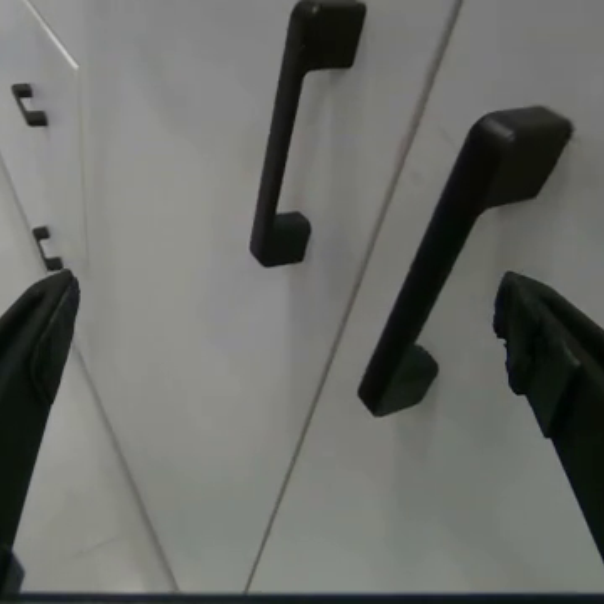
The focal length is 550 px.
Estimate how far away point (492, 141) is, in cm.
12.3
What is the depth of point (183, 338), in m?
0.40
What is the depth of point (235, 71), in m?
0.25
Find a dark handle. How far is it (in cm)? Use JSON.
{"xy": [517, 136], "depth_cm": 12.1}
